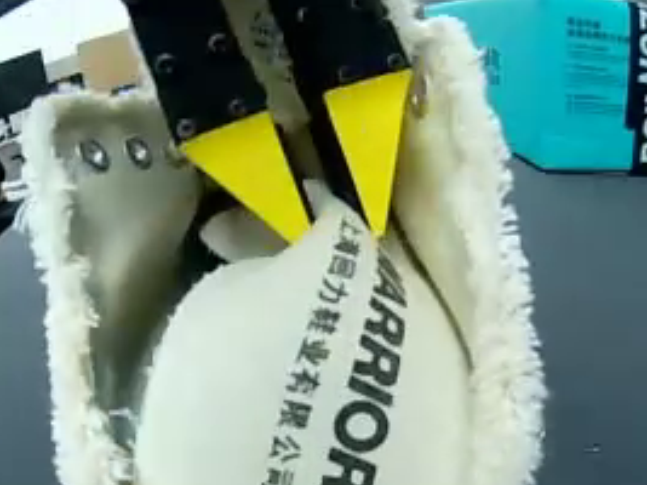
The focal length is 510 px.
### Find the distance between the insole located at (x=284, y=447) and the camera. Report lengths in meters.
0.074m

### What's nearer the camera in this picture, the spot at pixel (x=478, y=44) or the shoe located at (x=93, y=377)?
the shoe located at (x=93, y=377)

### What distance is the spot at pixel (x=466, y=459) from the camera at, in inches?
2.8in

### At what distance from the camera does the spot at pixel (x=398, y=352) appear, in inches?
3.4in

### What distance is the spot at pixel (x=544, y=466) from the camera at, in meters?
0.120m

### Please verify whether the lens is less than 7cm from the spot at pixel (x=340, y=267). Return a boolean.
false

